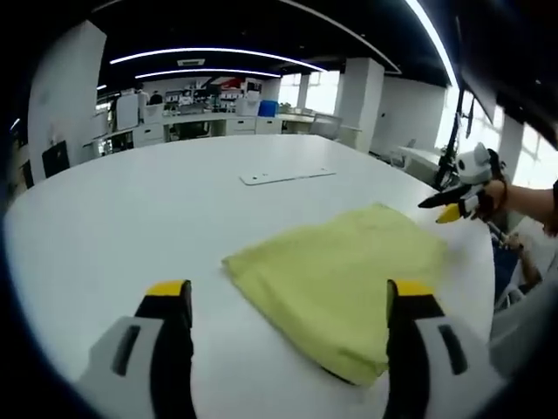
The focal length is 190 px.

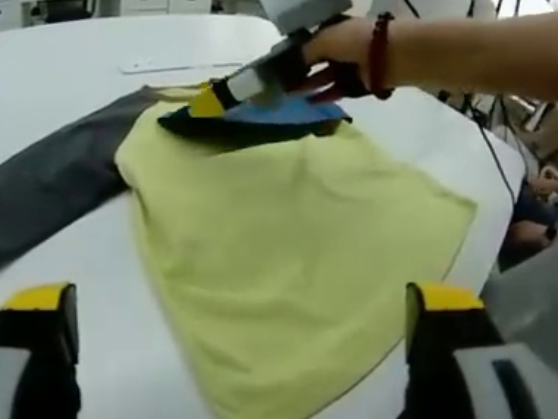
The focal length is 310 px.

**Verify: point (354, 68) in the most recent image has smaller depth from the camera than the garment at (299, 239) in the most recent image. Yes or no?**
Yes.

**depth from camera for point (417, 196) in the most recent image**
Around 0.358 metres.

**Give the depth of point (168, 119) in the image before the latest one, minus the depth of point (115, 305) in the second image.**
1.689 metres.

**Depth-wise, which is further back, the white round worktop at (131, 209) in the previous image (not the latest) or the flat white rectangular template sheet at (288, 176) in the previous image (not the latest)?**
The flat white rectangular template sheet.

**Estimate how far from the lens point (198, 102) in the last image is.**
Around 0.267 metres.

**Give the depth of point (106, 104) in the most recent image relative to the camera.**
Around 0.359 metres.

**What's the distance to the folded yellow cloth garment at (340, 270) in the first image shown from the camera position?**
Around 0.225 metres.

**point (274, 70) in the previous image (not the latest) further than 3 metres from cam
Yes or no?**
Yes.

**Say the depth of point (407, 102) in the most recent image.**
Around 0.660 metres.

